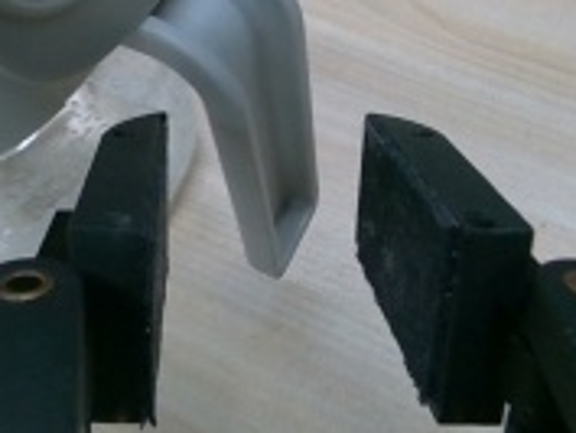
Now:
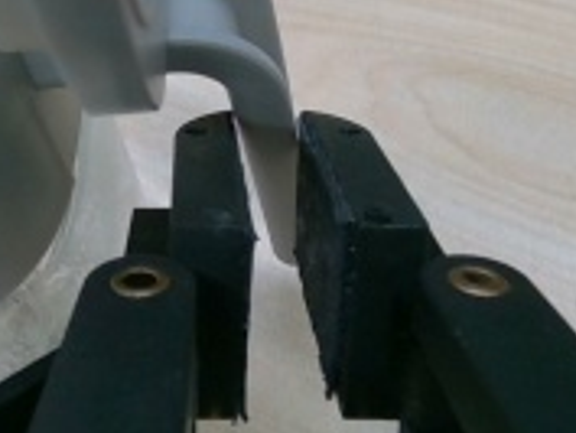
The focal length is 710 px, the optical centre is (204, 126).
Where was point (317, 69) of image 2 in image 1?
out of view
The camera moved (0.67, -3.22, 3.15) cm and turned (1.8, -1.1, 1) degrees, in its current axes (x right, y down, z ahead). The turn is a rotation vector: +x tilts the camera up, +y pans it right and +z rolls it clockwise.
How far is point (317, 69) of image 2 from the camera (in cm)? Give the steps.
In image 1: out of view, so can't triangulate
Depth by eye: about 20.3 cm
